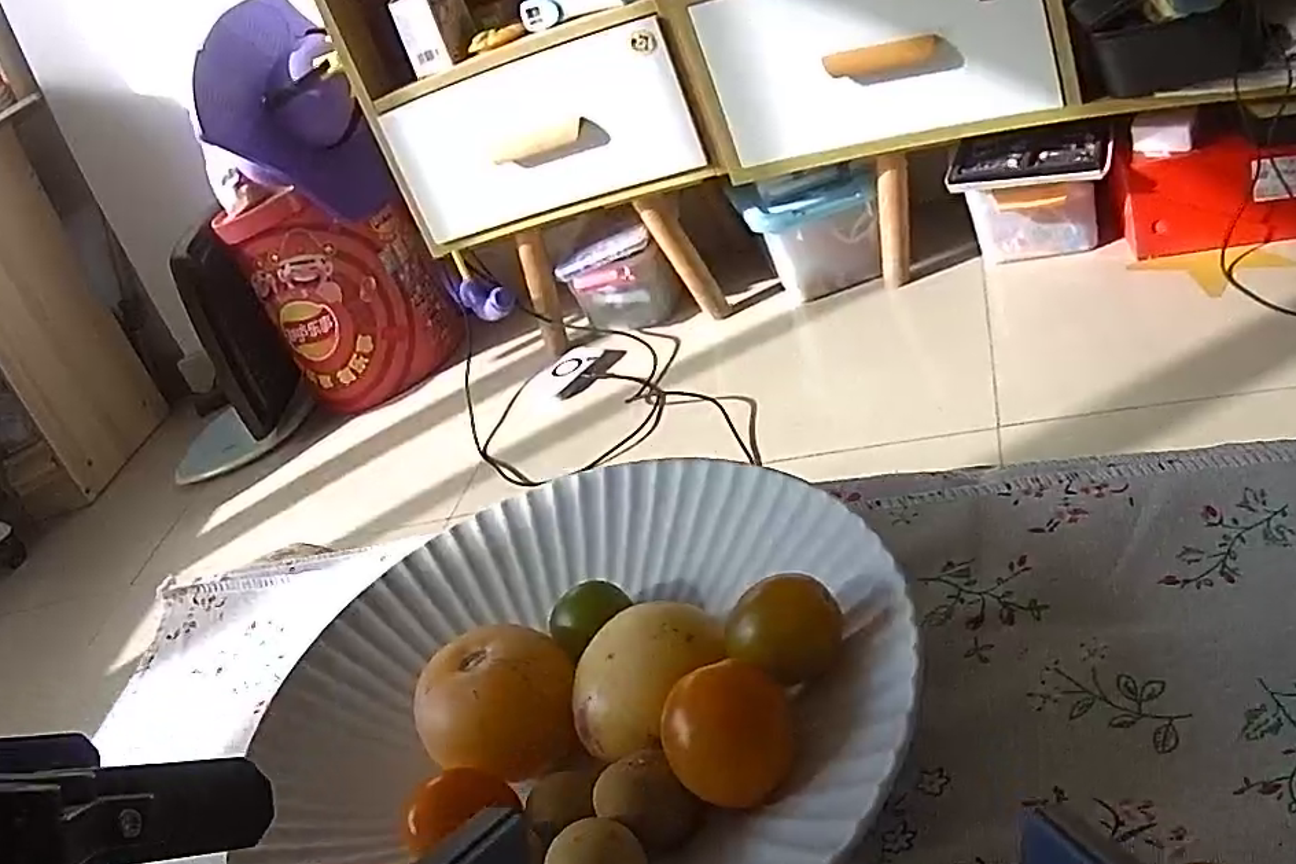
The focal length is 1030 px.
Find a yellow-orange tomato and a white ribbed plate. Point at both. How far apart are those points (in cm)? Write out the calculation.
Yellow-orange tomato: pixel (725, 723), depth: about 24.0 cm
White ribbed plate: pixel (672, 530), depth: about 32.8 cm
Gap across the image: about 5.4 cm
Depth gap = 32.8 - 24.0 = 8.8 cm
Distance = sqrt(gap across the image^2 + depth gap^2) = sqrt(5.4^2 + 8.8^2) = 10.3 cm
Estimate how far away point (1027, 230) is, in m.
1.086
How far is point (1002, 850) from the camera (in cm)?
23.5
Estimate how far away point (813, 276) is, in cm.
117.8
